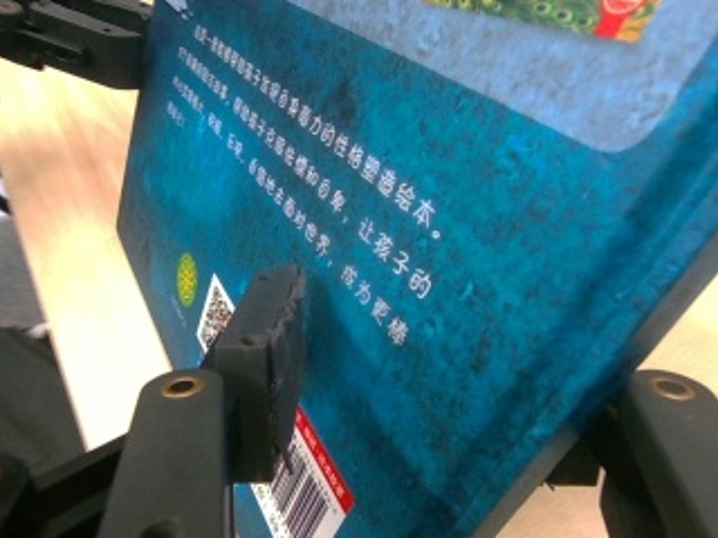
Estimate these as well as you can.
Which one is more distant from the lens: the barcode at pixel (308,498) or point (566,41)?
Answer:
barcode at pixel (308,498)
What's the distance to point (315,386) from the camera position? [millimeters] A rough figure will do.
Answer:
93
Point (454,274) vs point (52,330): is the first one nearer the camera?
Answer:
Yes.
